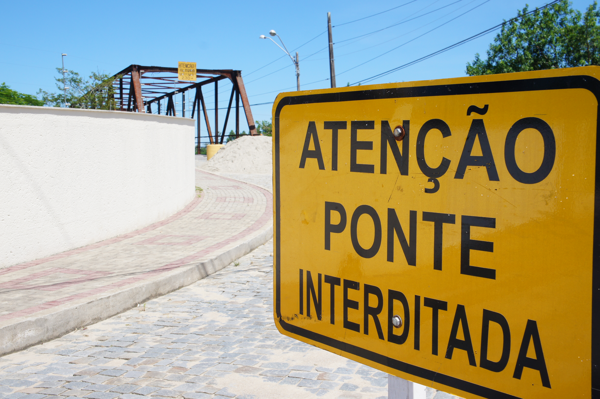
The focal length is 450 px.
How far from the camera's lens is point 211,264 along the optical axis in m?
6.22

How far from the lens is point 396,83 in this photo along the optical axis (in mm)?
1139

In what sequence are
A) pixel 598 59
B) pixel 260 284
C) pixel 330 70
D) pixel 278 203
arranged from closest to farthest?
pixel 278 203, pixel 260 284, pixel 330 70, pixel 598 59

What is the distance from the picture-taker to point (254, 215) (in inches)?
398

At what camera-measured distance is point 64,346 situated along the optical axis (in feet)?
12.9

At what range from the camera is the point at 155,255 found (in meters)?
6.64

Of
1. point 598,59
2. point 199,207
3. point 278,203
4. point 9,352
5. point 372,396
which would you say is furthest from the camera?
point 598,59

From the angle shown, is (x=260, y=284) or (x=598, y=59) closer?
(x=260, y=284)

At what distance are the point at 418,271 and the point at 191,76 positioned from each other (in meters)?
26.1

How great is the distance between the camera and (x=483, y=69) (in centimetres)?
3822

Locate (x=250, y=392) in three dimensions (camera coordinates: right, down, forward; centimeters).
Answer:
(-34, 131, 303)

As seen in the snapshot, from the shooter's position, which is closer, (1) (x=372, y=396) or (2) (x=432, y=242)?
(2) (x=432, y=242)

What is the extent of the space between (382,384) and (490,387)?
7.47 ft

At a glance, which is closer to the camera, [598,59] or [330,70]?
[330,70]

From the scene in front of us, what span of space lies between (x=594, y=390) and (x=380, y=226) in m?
0.57

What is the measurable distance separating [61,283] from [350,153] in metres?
5.05

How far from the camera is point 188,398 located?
2.92m

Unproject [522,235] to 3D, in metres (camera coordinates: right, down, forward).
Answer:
(0.48, 0.08, 0.96)

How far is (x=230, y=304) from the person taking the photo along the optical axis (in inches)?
195

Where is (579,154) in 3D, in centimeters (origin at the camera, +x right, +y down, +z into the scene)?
(55, -9, 88)

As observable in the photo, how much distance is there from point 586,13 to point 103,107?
3545 centimetres

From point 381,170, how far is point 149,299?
457 centimetres

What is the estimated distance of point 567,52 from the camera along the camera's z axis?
34031 millimetres
